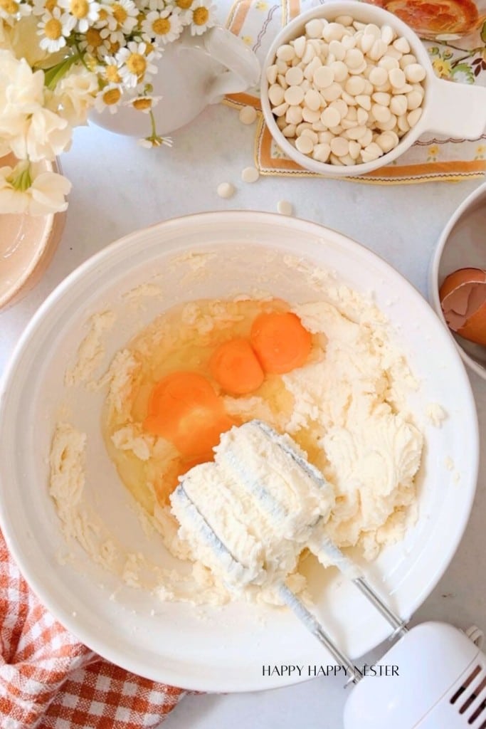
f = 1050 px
A grasp on the daisy flower located at column 135, row 63 requires a jaw opening of about 2.1 cm.
Between the daisy flower located at column 135, row 63 and the white ceramic pitcher located at column 188, row 82, the object deeper in the scene is the white ceramic pitcher.
